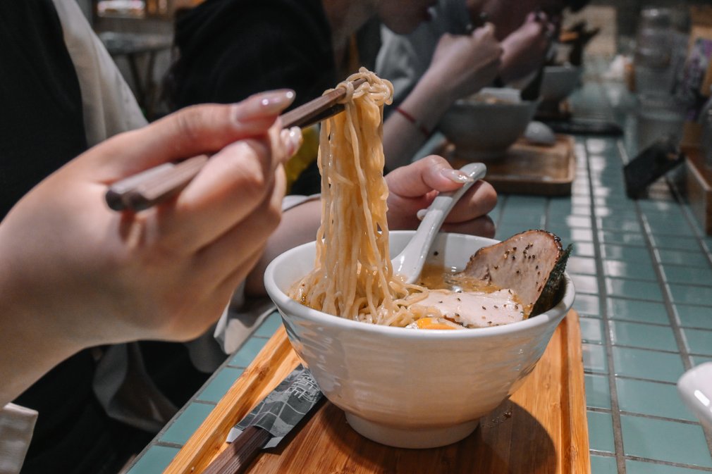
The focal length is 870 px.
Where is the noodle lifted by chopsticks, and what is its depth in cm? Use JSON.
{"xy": [354, 215], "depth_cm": 58.5}
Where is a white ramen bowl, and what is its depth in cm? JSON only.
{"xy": [410, 358], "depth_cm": 48.0}
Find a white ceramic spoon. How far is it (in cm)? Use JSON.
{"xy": [432, 227], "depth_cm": 65.4}
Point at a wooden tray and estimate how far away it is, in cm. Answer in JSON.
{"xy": [527, 167], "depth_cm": 114.6}
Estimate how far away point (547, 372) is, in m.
0.620
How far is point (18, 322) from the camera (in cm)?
44.0
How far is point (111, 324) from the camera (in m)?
0.432
